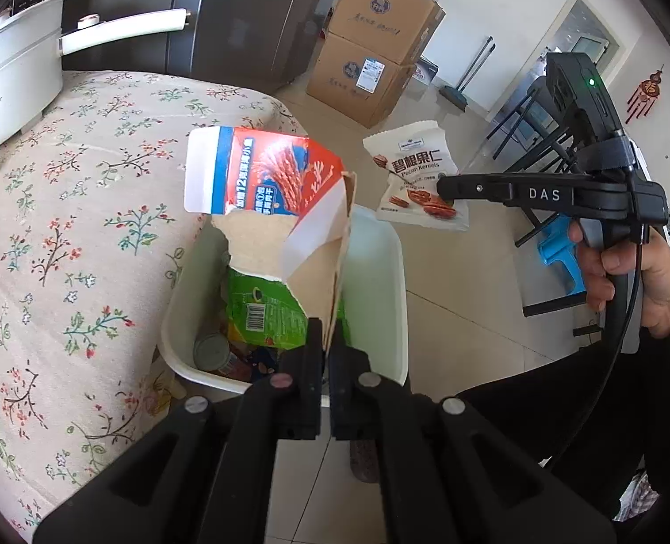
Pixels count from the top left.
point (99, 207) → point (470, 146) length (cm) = 176.3
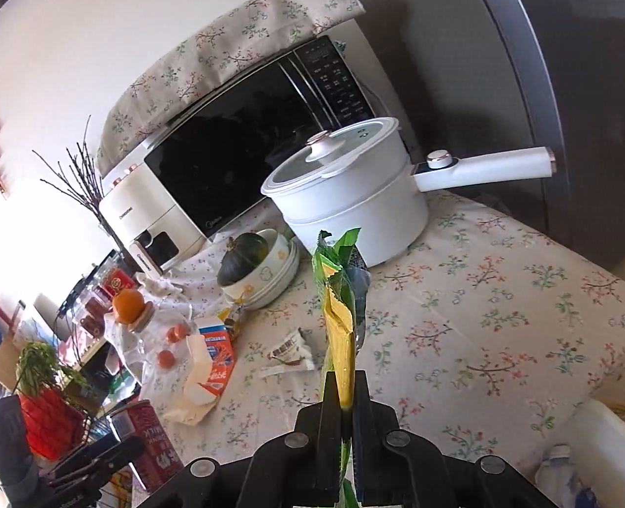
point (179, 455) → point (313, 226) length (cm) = 41.0
